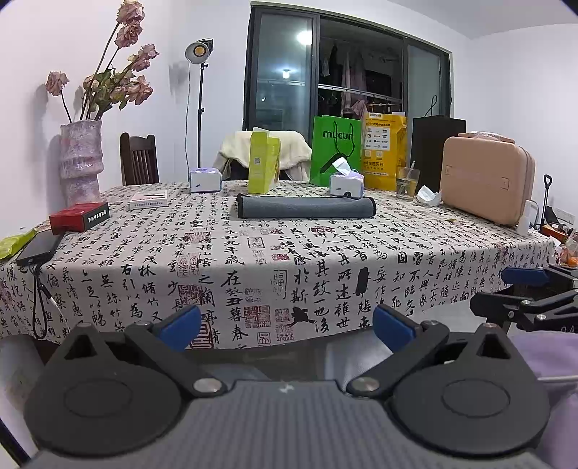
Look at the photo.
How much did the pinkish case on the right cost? The photo can't tell that.
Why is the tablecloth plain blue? It isn't plain blue; it's white with a black pattern.
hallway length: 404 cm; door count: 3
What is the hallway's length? 404 cm
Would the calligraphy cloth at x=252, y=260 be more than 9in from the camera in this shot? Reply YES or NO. YES
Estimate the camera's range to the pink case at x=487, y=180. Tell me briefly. The z-distance from the camera to the pink case at x=487, y=180 is 23.7in.
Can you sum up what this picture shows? A robot gripper's view of a room with a long table under a black-and-white patterned cloth, holding bags, small boxes, a case and a tall vase of flowers.
